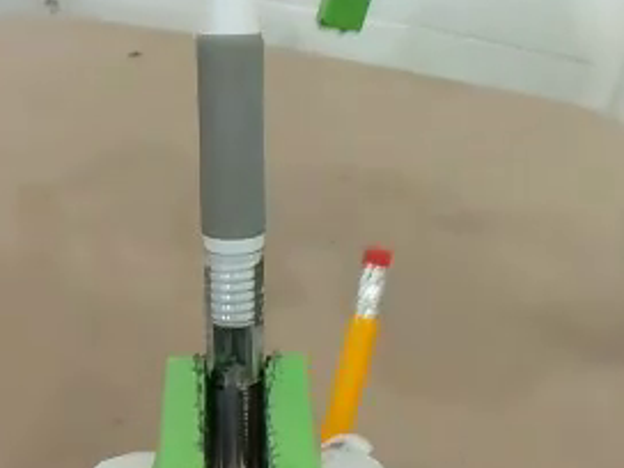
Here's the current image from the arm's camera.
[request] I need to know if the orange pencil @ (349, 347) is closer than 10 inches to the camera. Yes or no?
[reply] yes
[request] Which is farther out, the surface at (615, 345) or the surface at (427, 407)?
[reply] The more distant is the surface at (615, 345).
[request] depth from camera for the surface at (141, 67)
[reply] Roughly 24.0 inches.
